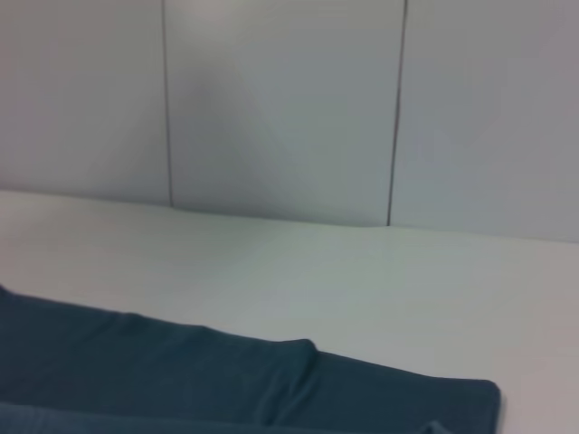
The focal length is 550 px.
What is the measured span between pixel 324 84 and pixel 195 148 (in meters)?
0.245

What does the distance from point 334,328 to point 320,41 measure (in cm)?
46.7

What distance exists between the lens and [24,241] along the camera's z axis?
78.1 cm

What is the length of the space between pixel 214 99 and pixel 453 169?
394 mm

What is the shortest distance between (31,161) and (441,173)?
28.79 inches

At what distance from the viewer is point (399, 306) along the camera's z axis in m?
0.603

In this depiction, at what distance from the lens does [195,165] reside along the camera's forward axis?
3.069 ft

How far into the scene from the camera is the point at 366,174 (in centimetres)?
86.9

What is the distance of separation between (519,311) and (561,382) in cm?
14.5

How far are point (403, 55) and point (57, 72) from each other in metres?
0.582

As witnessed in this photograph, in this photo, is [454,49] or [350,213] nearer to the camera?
[454,49]

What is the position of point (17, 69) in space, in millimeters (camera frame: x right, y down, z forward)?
(-483, -262, 965)

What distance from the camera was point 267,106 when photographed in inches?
34.38

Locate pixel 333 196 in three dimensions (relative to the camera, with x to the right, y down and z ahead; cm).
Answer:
(6.3, -3.7, 89.3)

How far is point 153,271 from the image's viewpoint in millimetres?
683

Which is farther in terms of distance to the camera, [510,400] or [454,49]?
[454,49]

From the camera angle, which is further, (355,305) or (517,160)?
(517,160)

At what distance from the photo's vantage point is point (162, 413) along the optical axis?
40.4 cm

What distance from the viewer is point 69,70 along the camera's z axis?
0.941m

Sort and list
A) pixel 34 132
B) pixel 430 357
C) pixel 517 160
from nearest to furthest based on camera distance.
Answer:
pixel 430 357, pixel 517 160, pixel 34 132

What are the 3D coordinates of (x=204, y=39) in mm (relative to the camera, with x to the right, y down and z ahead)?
(-141, -282, 865)

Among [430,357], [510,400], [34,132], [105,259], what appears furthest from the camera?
[34,132]

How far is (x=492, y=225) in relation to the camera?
0.848 meters
